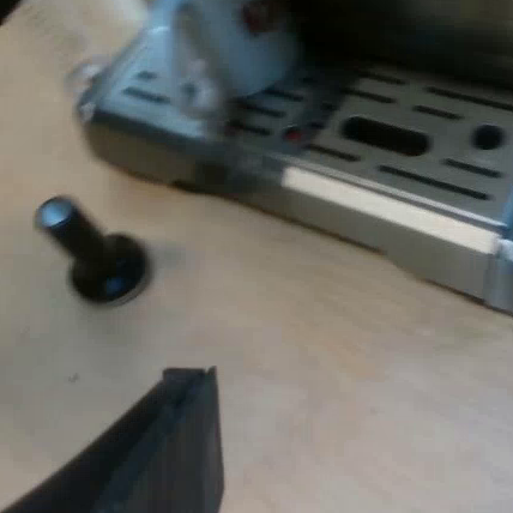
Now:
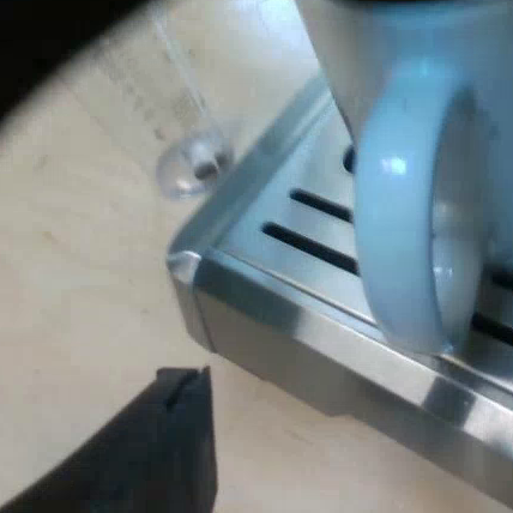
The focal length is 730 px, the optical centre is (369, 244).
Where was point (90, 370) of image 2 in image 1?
[33, 188]
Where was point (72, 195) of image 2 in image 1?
[11, 102]
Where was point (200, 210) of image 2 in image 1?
[93, 88]
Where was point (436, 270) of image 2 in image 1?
[203, 93]
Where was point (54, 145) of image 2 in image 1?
out of view
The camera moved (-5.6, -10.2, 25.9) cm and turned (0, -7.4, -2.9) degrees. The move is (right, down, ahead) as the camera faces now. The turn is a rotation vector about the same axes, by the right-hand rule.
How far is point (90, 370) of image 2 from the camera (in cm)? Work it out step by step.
In image 1: (33, 188)
Lens distortion: small
Without the rotation = (33, 188) rotated by (0, 7.4, 2.9) degrees = (144, 177)
Disparity in y = 177 - 370 = -193 px
Pixels from centre = 177 - 244 = -67 px
Depth = (focal length * move down - pixels from centre * move ahead) / disparity = (730 * (-10.2) - (-67) * 25.9) / (-193) = (-7446 - (-1735.3)) / (-193) = -5710.7 / (-193) = 29.6 cm
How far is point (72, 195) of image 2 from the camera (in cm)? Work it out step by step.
In image 1: (11, 102)
Lens distortion: small
Without the rotation = (11, 102) rotated by (0, 7.4, 2.9) degrees = (129, 95)
Disparity in y = 95 - 195 = -100 px
Pixels from centre = 95 - 244 = -149 px
Depth = (focal length * move down - pixels from centre * move ahead) / disparity = (730 * (-10.2) - (-149) * 25.9) / (-100) = (-7446 - (-3859.1)) / (-100) = -3586.9 / (-100) = 35.9 cm
